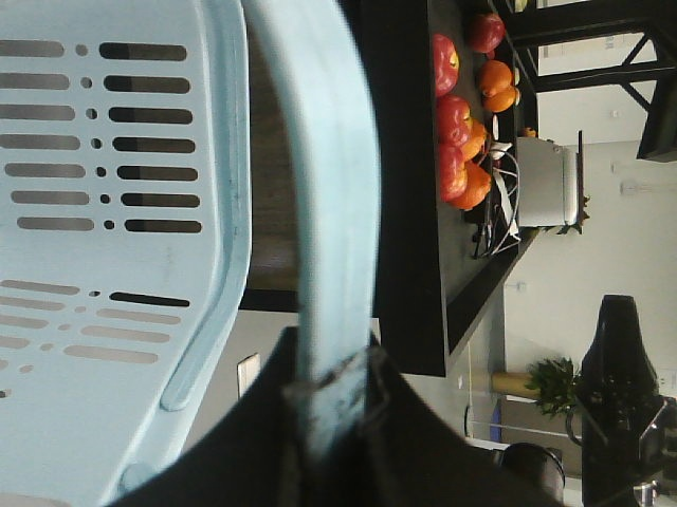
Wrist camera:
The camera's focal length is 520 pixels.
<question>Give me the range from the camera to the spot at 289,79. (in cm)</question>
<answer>7.5 cm</answer>
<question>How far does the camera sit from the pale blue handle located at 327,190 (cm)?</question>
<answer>7.8 cm</answer>
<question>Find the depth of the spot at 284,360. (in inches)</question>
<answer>3.8 in</answer>
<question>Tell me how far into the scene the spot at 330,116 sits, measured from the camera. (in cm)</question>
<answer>7.7 cm</answer>
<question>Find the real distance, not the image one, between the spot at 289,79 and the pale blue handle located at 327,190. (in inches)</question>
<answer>0.7 in</answer>
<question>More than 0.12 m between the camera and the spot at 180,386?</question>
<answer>yep</answer>
